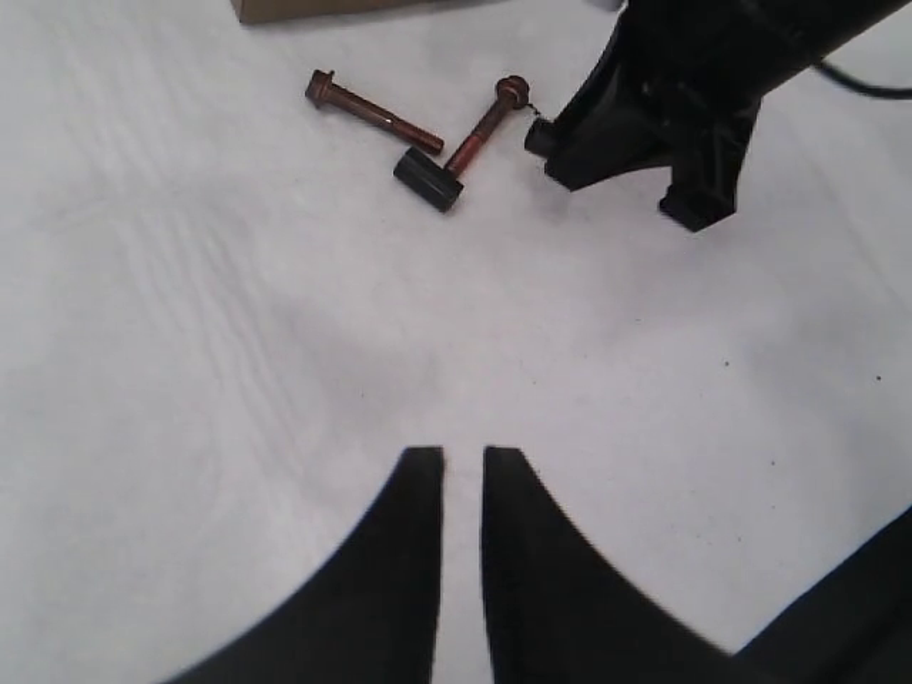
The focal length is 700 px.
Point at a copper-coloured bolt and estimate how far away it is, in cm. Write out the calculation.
Location: (324, 91)
Edge pixels: (311, 82), (437, 136)
Size in pixels = √((437 - 311)² + (136 - 82)²) = 137 px
Physical size ≈ 7.1 cm
Distance = focal length × physical size / size in pixels = 700 × 7.1 / 137 = 36.3 cm
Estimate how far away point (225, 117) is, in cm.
36.2
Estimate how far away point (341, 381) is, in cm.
33.9
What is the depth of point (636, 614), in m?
0.07
